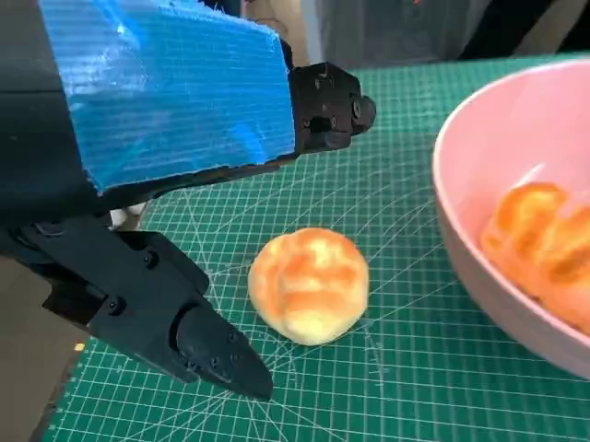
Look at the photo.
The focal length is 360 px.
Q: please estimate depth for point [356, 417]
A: about 21.1 centimetres
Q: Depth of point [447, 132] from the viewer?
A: about 21.6 centimetres
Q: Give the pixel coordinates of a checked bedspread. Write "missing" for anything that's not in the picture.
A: missing
